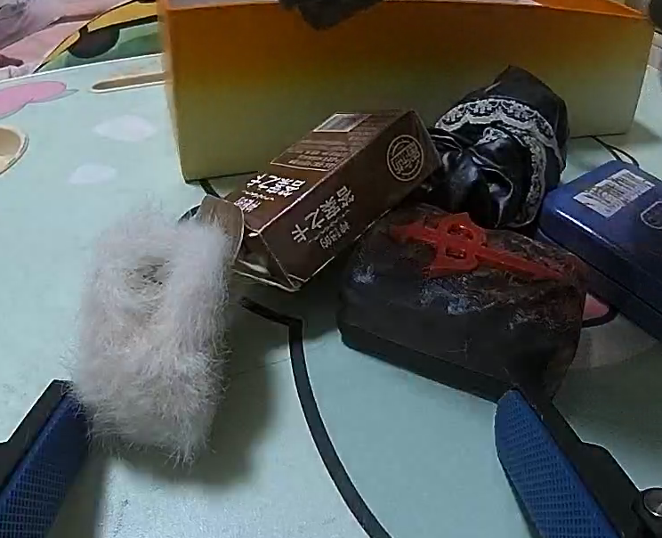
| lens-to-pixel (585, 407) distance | 5.1 in |
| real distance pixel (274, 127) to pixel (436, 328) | 4.3 in |
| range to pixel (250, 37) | 6.8 in |
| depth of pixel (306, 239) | 5.2 in |
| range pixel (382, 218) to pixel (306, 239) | 0.9 in |
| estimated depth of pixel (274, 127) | 7.8 in |
